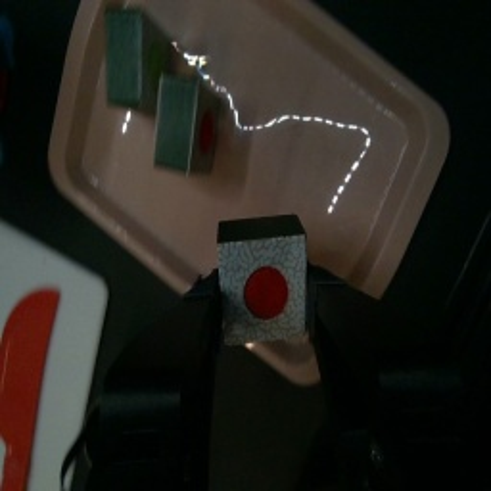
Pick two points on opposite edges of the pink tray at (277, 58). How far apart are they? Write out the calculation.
Real size ≈ 24.0 cm
Edges: (52, 140), (445, 151)
Apparent size = √((445 - 52)² + (151 - 140)²) = 393 px
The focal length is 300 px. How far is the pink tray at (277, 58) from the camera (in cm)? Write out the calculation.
Depth = focal length × real size / apparent size = 300 × 24.0 / 393 = 18.3 cm
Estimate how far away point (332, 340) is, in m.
0.099
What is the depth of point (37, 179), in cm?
20.9
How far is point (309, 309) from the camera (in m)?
0.125
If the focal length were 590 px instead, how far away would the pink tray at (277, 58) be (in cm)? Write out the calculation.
Depth = focal length × real size / apparent size = 590 × 24.0 / 393 = 36.0 cm
